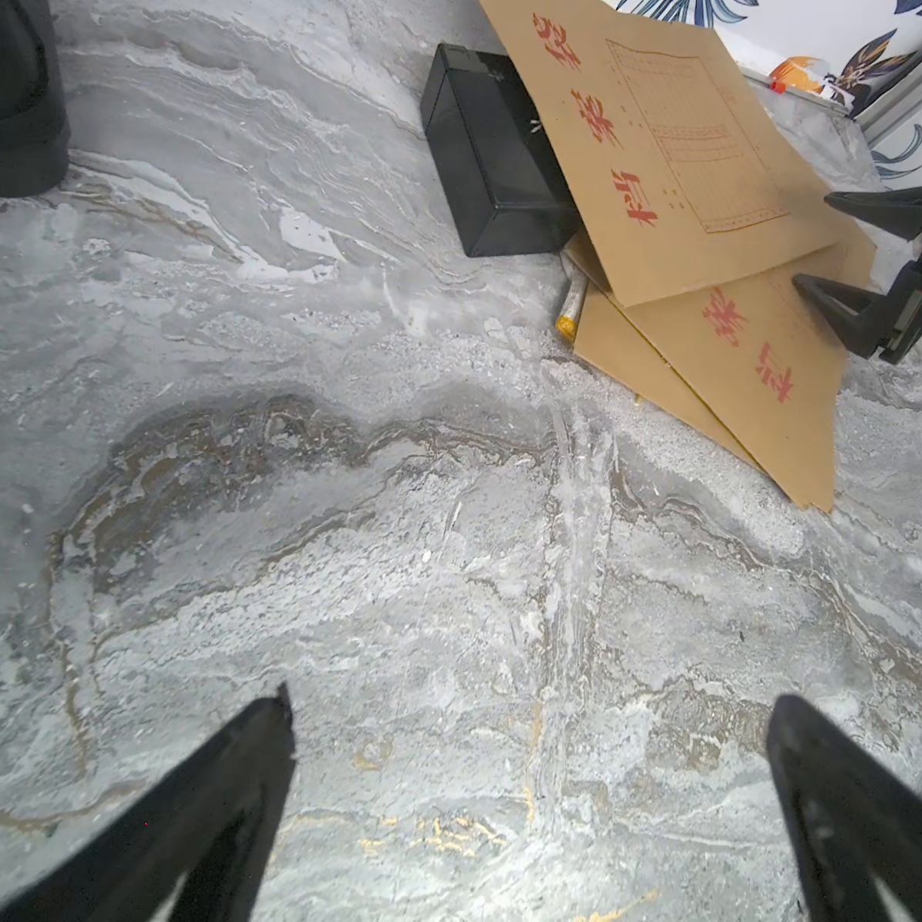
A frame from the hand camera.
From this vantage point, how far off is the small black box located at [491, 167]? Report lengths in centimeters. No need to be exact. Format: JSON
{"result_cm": 28}
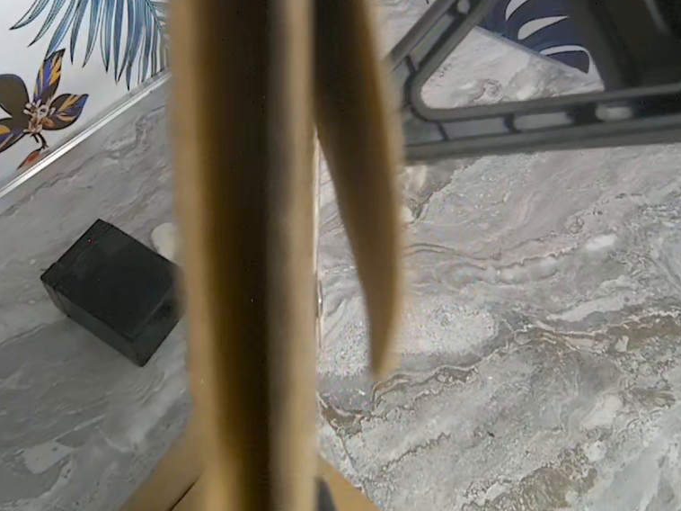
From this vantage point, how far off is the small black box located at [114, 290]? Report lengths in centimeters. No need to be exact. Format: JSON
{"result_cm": 49}
